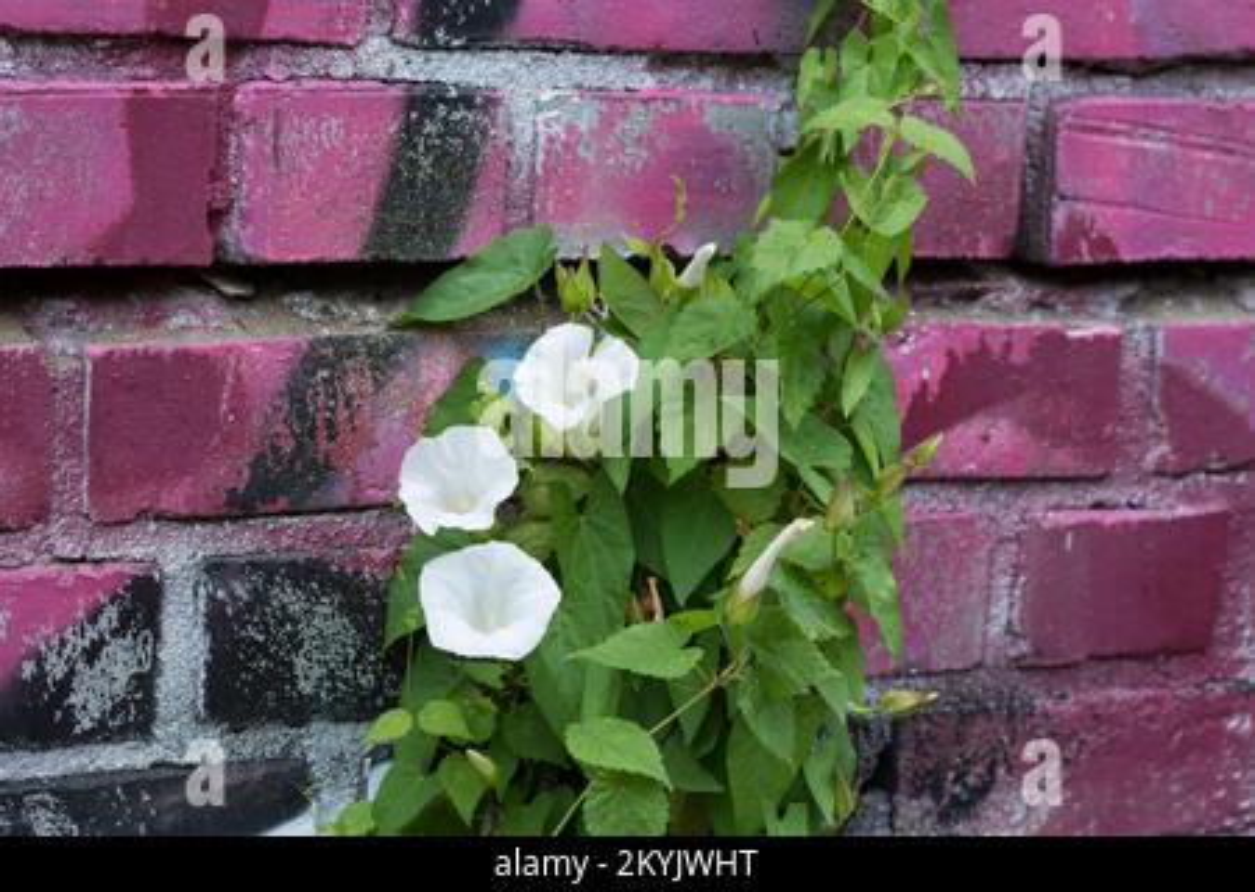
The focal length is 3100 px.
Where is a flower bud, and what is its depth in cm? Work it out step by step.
Location: (762, 570)
Edges: (729, 617), (801, 519)
Size in pixels = √((801 - 729)² + (617 - 519)²) = 122 px
Physical size ≈ 5.0 cm
Depth = focal length · physical size / size in pixels = 3100 · 5.0 / 122 = 127.0 cm
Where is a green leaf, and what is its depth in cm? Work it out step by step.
Location: (584, 600)
Edges: (556, 731), (609, 480)
Size in pixels = √((609 - 556)² + (731 - 480)²) = 257 px
Physical size ≈ 10.8 cm
Depth = focal length · physical size / size in pixels = 3100 · 10.8 / 257 = 130.3 cm
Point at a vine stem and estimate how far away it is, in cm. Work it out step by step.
Location: (659, 728)
Edges: (550, 834), (740, 659)
Size in pixels = √((740 - 550)² + (834 - 659)²) = 258 px
Physical size ≈ 10.8 cm
Depth = focal length · physical size / size in pixels = 3100 · 10.8 / 258 = 129.8 cm
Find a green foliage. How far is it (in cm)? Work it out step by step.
Location: (486, 277)
Edges: (402, 324), (553, 243)
Size in pixels = √((553 - 402)² + (324 - 243)²) = 171 px
Physical size ≈ 7.3 cm
Depth = focal length · physical size / size in pixels = 3100 · 7.3 / 171 = 132.3 cm
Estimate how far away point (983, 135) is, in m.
1.392
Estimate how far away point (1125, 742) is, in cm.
146.4
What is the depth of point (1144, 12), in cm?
140.6
